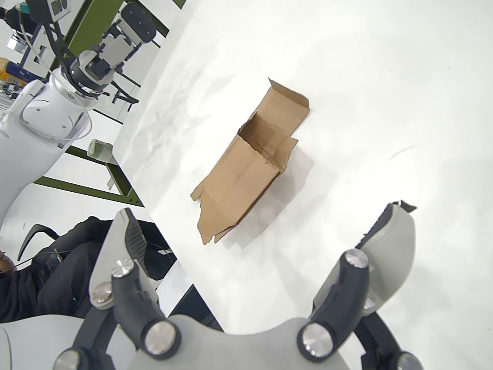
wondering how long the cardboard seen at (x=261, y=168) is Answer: 9.1 inches.
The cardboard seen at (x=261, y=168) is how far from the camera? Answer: 9.3 inches.
